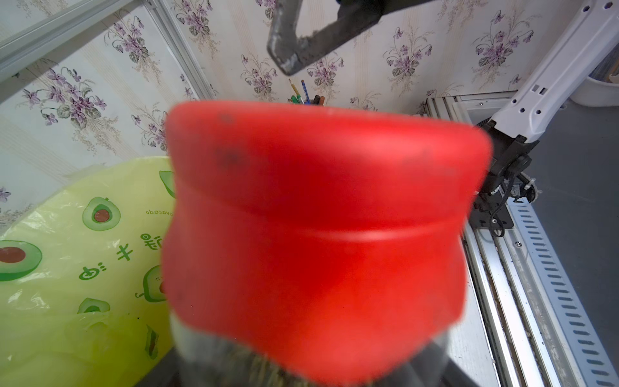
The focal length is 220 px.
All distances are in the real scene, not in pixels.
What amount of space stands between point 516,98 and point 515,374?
1.258 feet

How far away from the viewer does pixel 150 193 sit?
0.877 feet

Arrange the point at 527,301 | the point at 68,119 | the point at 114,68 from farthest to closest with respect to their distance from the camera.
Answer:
1. the point at 114,68
2. the point at 68,119
3. the point at 527,301

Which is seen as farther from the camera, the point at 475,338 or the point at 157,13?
the point at 157,13

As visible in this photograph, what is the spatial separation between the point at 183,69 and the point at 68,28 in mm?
298

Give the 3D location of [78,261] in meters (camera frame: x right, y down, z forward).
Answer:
(-0.270, 0.079, 0.257)

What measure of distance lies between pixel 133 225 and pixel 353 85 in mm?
648

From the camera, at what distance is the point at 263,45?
0.631m

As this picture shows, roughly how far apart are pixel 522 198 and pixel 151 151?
2.913 ft

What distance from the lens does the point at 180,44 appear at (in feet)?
2.107

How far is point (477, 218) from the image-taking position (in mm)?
433

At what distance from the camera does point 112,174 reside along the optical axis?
250mm

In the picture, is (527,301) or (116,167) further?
(527,301)

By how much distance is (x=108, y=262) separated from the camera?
278 millimetres

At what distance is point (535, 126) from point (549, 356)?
12.55 inches

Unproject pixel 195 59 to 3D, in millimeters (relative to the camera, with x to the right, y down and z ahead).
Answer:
(-348, -388, 685)

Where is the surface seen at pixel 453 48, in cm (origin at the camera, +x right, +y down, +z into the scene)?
(39.0, -35.1, 57.0)

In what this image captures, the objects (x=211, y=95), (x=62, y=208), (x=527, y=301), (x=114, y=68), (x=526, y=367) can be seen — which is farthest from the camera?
(x=211, y=95)

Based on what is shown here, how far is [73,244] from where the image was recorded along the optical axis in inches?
9.94

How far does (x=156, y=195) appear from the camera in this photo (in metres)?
0.269

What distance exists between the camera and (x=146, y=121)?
1.912ft

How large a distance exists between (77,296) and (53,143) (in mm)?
327
